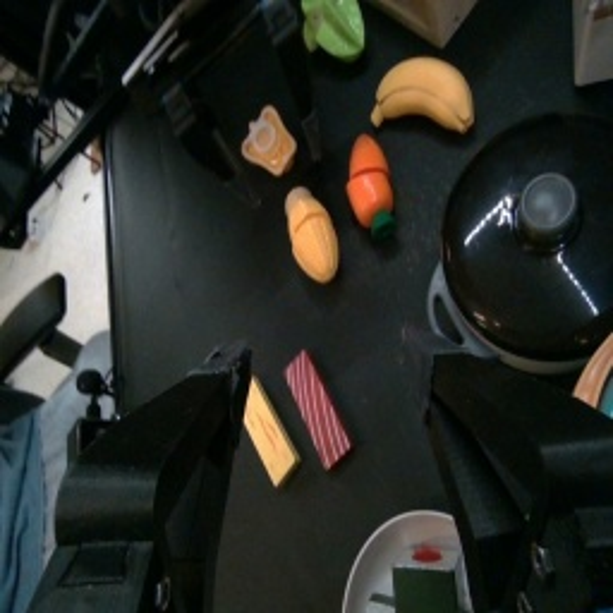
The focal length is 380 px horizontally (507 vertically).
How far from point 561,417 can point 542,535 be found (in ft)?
0.061

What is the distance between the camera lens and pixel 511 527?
10.0cm

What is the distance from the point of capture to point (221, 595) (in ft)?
0.988

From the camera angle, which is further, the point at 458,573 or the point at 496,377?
the point at 458,573

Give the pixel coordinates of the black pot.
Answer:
(530, 240)

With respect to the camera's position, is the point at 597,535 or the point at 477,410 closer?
the point at 597,535

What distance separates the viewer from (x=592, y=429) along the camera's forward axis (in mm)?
75

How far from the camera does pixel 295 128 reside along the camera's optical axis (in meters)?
0.386

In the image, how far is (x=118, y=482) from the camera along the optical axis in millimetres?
71

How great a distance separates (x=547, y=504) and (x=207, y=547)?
0.082m

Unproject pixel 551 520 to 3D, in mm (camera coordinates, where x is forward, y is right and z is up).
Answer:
(70, 46, -31)

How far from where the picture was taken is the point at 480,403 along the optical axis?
0.302 ft

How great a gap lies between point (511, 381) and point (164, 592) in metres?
0.088

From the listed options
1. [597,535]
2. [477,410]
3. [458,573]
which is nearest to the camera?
[597,535]

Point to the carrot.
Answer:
[367, 178]

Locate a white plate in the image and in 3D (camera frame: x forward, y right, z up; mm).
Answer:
(369, 573), at (235, 39, -127)

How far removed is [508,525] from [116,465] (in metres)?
0.098

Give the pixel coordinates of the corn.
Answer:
(312, 235)

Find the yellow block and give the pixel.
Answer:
(264, 434)

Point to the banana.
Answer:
(425, 92)

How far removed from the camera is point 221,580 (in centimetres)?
30.4

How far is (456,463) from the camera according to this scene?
0.112 metres

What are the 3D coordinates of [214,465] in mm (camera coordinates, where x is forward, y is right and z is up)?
(114, -29, -37)
